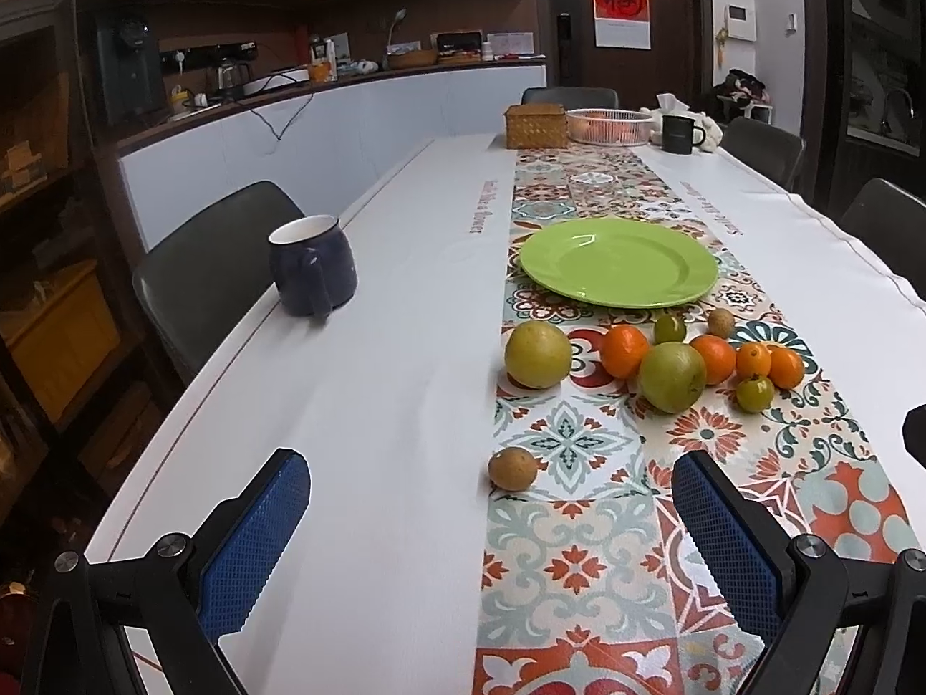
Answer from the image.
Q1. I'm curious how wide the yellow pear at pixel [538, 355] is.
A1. Probably around 4.8 cm.

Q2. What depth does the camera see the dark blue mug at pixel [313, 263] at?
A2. 38.7 cm from the camera.

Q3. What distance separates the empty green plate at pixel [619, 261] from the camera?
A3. 48.2 cm.

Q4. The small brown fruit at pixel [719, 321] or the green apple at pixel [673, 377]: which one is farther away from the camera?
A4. The small brown fruit is more distant.

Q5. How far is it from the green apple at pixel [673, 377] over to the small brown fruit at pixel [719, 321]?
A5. 11.9 cm or so.

